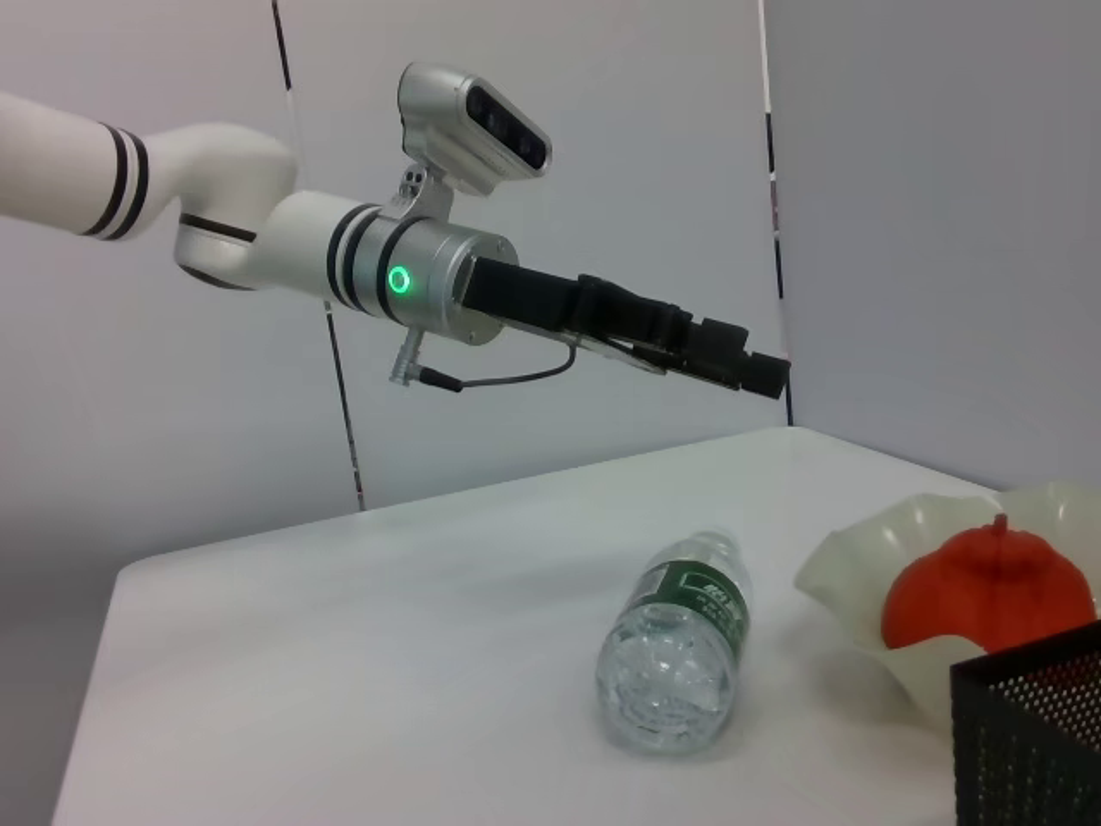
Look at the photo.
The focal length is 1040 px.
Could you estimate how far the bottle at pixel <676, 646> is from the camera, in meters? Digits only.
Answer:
0.439
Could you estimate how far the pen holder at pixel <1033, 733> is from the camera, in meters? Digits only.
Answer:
0.248
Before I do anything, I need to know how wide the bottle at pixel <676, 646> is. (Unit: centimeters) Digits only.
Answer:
5.9
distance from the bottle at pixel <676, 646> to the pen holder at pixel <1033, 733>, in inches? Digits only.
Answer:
8.0
